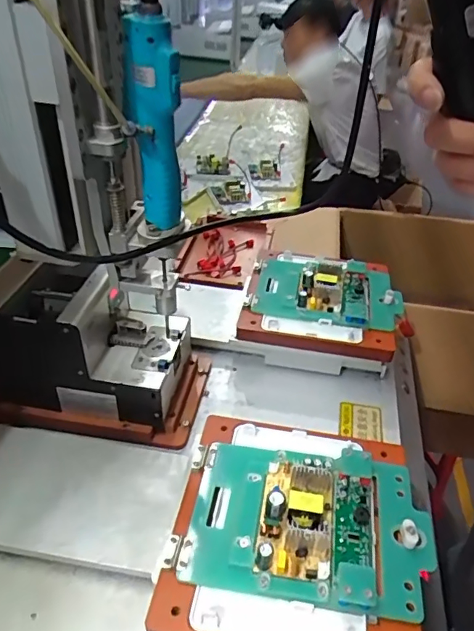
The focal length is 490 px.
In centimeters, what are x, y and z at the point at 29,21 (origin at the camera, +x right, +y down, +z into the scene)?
(-11.6, -16.4, 28.0)

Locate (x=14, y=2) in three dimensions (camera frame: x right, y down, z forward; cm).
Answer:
(-12.9, -18.3, 29.2)

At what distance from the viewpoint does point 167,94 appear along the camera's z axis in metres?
0.39

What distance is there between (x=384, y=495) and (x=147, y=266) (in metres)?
0.32

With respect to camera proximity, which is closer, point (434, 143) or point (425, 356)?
point (434, 143)

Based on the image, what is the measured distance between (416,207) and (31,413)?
2056 millimetres

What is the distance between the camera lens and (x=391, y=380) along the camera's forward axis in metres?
0.63

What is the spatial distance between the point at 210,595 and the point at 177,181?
34.2 centimetres

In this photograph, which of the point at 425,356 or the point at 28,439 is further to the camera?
the point at 425,356

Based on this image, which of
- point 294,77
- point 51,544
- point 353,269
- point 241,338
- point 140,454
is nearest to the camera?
point 51,544

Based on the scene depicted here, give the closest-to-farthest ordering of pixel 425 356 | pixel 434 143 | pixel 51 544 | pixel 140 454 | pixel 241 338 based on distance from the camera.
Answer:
pixel 434 143 → pixel 51 544 → pixel 140 454 → pixel 241 338 → pixel 425 356

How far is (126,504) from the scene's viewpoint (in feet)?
1.57

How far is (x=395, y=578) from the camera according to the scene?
0.38m

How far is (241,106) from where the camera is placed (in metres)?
1.79

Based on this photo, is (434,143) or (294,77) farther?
(294,77)

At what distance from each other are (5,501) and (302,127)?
1.67m

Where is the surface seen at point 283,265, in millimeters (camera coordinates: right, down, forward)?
(70, -74, 726)

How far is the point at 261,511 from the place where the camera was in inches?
16.60

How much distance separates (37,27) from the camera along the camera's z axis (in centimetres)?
27.4

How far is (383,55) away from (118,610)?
2.41 meters

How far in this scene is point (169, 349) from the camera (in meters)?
0.57

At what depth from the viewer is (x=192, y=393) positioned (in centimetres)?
61.1

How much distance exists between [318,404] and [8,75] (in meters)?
0.47
